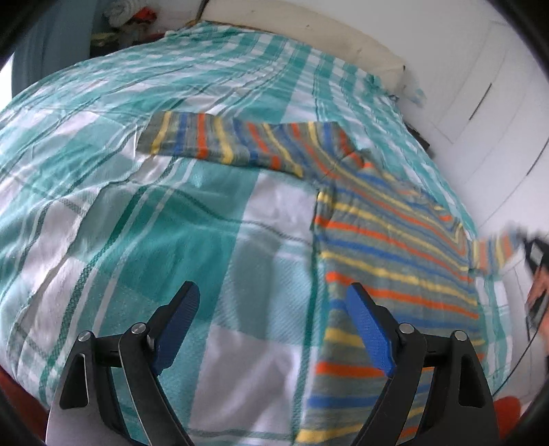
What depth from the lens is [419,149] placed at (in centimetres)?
74.9

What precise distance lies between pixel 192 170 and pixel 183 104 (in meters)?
0.17

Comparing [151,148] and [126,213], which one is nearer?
[126,213]

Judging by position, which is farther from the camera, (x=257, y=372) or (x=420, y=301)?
(x=420, y=301)

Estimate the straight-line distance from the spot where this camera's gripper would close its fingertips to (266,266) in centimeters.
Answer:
3.6

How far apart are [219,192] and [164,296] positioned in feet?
0.35

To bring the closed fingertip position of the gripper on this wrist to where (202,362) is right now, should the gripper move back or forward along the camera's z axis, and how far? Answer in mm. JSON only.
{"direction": "back", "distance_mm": 25}

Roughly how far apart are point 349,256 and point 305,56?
52.25 inches

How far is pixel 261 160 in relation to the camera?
235 millimetres

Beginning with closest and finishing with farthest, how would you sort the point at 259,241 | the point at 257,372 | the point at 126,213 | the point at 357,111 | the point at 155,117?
the point at 257,372, the point at 126,213, the point at 259,241, the point at 155,117, the point at 357,111

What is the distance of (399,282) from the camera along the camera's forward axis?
7.77 inches

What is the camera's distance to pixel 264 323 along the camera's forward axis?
13.6cm

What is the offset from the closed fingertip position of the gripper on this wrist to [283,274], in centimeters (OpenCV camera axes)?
(1.0, 0.3, 3.5)

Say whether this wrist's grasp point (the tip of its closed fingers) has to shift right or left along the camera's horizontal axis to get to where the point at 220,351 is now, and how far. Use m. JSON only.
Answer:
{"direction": "left", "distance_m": 0.032}

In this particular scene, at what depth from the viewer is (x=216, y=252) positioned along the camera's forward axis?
15.6cm

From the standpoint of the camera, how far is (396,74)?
1.07 meters

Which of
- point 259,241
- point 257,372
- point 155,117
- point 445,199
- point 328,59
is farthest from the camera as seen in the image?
point 328,59

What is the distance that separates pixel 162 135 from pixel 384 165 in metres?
0.43

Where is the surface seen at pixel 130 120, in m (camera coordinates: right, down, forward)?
(-0.192, -0.145, 0.213)

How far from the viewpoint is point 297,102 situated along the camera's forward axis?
18.95 inches

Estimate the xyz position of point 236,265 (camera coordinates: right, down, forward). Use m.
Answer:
(-0.026, 0.029, 0.157)

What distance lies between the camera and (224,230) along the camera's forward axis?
17.2 centimetres

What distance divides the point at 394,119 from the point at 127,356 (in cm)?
142.1

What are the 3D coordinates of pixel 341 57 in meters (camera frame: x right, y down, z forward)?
(0.494, -1.195, 1.068)

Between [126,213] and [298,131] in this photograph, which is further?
[298,131]

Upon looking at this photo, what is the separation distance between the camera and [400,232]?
25.3 centimetres
